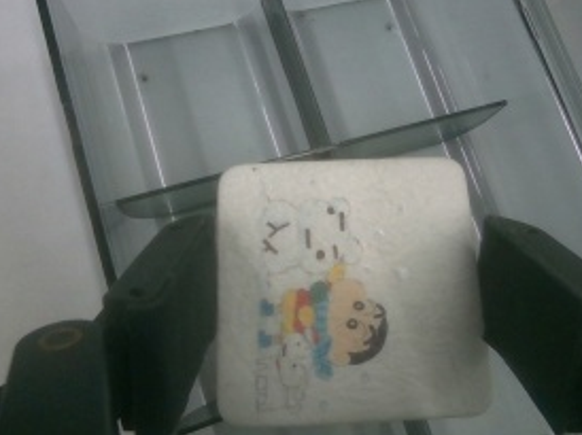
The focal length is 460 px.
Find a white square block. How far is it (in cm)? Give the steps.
Position in the image: (349, 319)
Endpoints: (347, 163), (355, 421)
Span in the image = sqrt((355 - 347)^2 + (421 - 163)^2) = 258 px
Real span: about 5.0 cm
Depth = focal length * real span / span in the image = 460 * 5.0 / 258 = 8.9 cm
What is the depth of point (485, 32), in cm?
14.7
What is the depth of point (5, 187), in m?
0.139
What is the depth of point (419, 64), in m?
0.169
